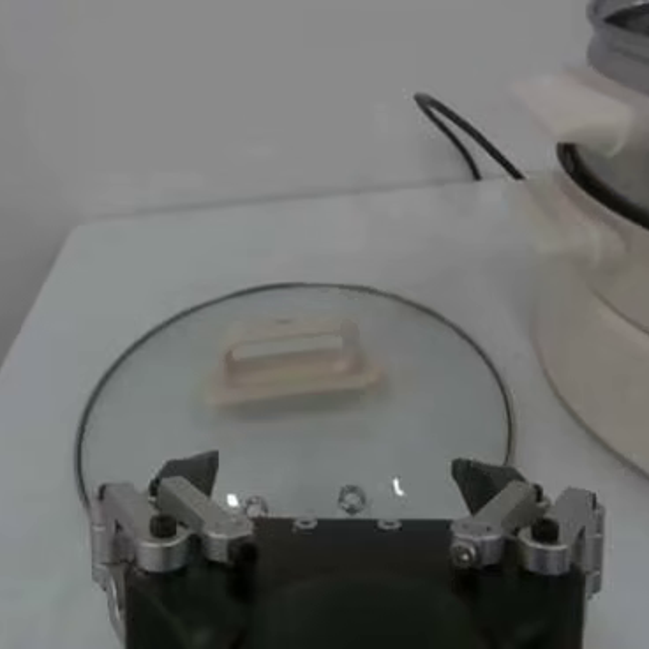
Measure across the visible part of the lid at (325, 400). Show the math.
Real size ≈ 27.4 cm
Opposite edges: (98, 391), (509, 409)
Apparent size = √((509 − 98)² + (409 − 391)²) = 411 px
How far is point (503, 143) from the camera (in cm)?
61.8
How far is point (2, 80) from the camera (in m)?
0.53
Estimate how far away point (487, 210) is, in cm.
57.2
